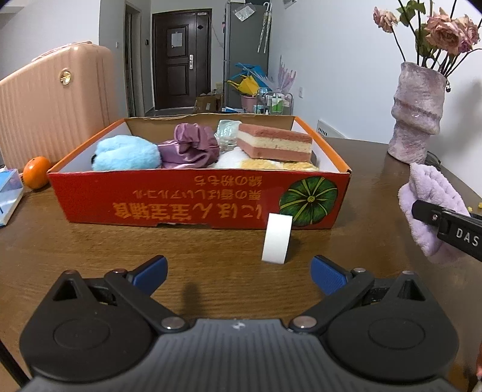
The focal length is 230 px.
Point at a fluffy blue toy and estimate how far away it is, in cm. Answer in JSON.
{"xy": [126, 157], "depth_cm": 22.2}
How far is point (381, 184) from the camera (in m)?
0.329
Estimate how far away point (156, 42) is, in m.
3.389
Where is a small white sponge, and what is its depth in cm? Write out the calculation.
Location: (277, 238)
Edge pixels: (273, 263), (281, 214)
Size in the image = √((281 - 273)² + (263 - 214)²) = 50 px
Physical size ≈ 4.4 cm
Distance = focal length · physical size / size in the image = 230 · 4.4 / 50 = 20.2 cm
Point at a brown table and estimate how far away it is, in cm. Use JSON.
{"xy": [90, 256], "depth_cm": 18.5}
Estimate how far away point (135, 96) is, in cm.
314.2
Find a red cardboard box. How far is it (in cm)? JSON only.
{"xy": [198, 196], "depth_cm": 20.3}
